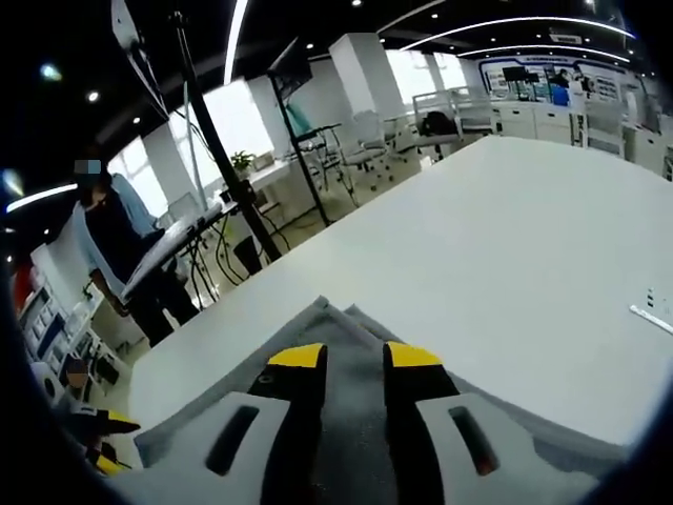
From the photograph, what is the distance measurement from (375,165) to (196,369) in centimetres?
378.0

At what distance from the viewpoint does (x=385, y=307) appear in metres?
0.213

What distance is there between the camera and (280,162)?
2266mm

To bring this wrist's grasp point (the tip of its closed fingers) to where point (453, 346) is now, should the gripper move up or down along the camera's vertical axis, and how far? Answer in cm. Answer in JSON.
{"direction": "down", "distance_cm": 2.5}

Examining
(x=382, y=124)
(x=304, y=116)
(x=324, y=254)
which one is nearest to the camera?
(x=324, y=254)

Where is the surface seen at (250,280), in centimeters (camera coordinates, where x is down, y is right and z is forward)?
(5.8, -16.4, 34.8)

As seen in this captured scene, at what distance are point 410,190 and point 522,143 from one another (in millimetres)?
478

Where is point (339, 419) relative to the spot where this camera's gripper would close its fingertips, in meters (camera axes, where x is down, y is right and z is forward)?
(0.072, -0.018, 0.000)

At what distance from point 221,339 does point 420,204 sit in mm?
373

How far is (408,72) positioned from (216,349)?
225.55 inches

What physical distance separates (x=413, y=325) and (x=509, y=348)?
0.293ft

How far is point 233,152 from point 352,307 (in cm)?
442.8

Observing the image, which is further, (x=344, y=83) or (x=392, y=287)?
(x=344, y=83)

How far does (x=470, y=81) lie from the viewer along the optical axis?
4.197 meters

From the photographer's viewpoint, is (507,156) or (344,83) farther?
(344,83)

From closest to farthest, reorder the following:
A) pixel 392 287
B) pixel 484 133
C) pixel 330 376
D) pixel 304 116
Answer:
pixel 330 376, pixel 392 287, pixel 304 116, pixel 484 133

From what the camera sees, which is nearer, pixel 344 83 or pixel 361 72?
pixel 361 72

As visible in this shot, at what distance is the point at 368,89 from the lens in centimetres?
325.7

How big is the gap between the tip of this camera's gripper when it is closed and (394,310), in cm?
8.5

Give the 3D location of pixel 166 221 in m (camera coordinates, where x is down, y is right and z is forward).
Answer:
(-0.446, -3.307, 3.045)

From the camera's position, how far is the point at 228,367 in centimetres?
20.1

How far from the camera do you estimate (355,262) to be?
29.3cm

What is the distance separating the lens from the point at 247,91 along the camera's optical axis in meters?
3.286

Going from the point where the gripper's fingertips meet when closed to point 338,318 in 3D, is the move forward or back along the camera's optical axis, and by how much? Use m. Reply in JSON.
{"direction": "forward", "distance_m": 0.079}

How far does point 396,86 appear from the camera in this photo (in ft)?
11.470

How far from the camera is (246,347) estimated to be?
22.3 centimetres

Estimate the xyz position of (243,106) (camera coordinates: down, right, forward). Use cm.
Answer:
(-271.0, -204.6, 337.4)
